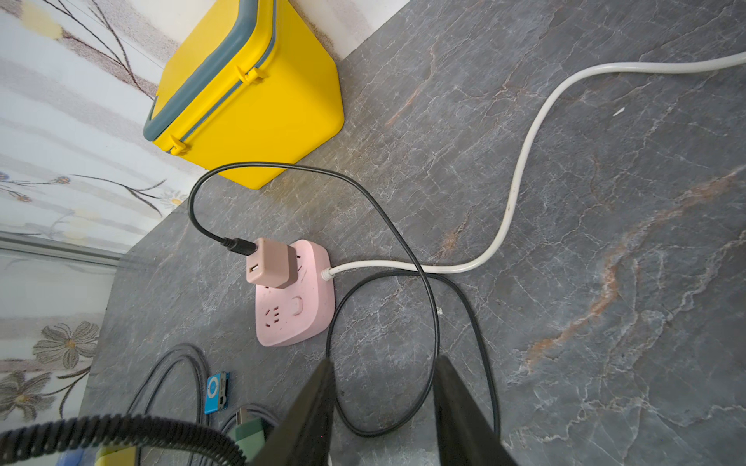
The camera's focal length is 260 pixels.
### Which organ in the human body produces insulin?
Insulin is produced by the pancreas.

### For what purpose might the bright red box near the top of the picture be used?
The box near the top is yellow rather than red, and its purpose is not evident from the picture.

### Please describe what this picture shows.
The picture shows a grey, marble-patterned surface with a yellow box, a pink power strip holding a plugged-in charger, and several cables, with dark gripper fingers at the lower edge.

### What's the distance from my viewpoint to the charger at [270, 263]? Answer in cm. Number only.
26.2

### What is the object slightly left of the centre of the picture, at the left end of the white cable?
A pink power strip

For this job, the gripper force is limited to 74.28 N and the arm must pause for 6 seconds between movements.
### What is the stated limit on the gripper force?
The gripper force is limited to 74.28 N.

